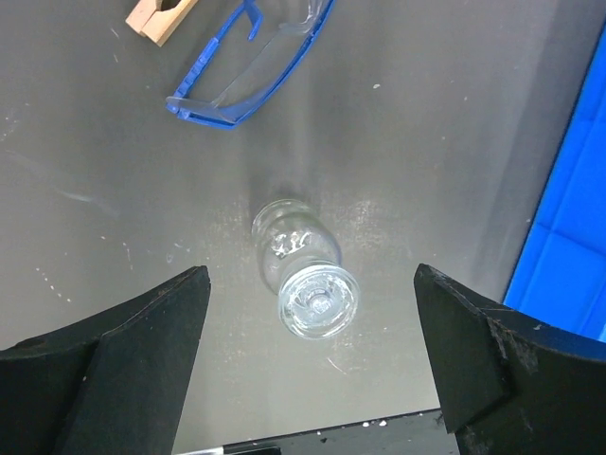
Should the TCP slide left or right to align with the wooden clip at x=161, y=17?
Left.
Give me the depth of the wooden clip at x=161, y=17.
About 6.8 inches.
